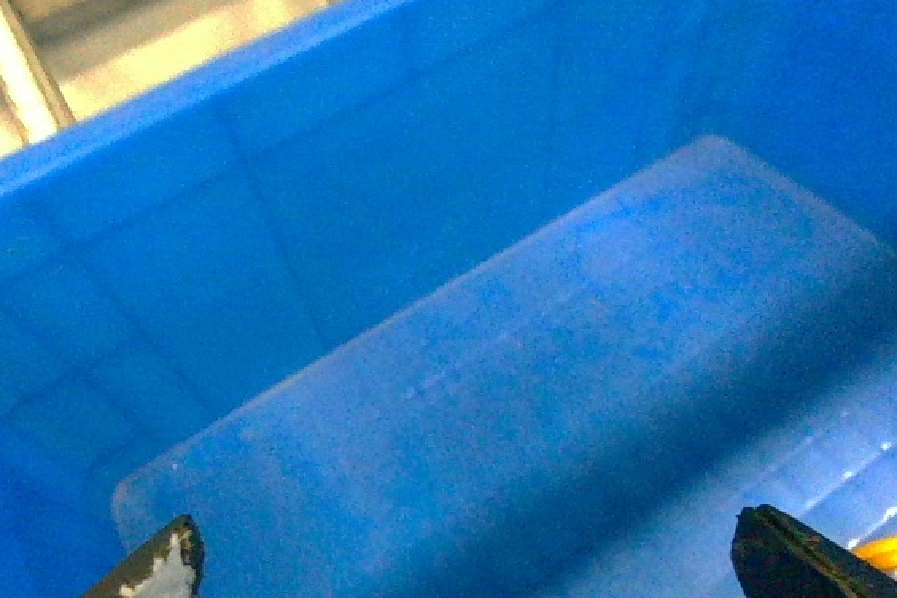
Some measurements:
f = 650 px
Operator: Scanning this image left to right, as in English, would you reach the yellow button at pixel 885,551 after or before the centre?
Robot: After
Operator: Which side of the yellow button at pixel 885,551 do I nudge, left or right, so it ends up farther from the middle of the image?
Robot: Left
